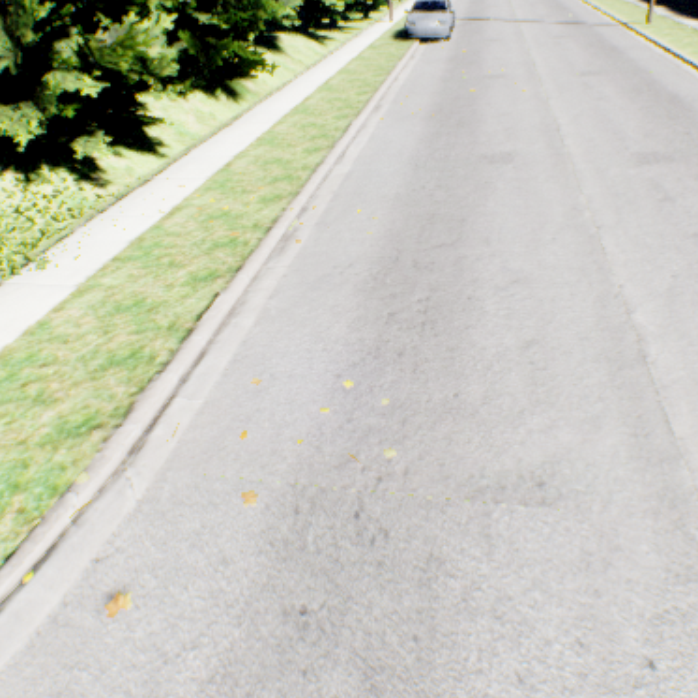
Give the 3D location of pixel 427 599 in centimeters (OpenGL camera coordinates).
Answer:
(49, -151, -397)

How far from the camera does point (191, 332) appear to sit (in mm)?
6477

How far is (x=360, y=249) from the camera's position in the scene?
804cm

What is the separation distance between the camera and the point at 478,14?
3246 centimetres

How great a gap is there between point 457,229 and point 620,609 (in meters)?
5.55

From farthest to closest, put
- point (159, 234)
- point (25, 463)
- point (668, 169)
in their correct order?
point (668, 169) > point (159, 234) > point (25, 463)

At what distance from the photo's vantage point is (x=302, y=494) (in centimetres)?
473

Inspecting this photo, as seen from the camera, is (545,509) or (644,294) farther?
(644,294)

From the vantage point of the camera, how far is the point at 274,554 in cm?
433

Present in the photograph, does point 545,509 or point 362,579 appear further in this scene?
point 545,509

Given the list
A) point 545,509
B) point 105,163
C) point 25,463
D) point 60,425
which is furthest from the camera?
point 105,163

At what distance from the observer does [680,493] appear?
14.6 ft

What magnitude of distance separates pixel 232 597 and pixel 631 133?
11.4 m

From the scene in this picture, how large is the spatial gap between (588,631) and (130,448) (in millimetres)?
3640

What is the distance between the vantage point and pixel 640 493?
176 inches

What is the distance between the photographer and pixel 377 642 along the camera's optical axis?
379cm

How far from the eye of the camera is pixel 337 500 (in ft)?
15.3

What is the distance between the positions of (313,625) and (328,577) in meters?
0.32

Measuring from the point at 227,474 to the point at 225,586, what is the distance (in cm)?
97

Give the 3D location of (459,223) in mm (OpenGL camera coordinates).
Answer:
(1601, 1843, -8480)

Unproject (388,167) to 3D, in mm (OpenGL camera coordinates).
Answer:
(731, 3416, -10794)

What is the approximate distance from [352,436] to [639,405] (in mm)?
2450

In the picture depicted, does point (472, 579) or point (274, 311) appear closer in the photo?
point (472, 579)
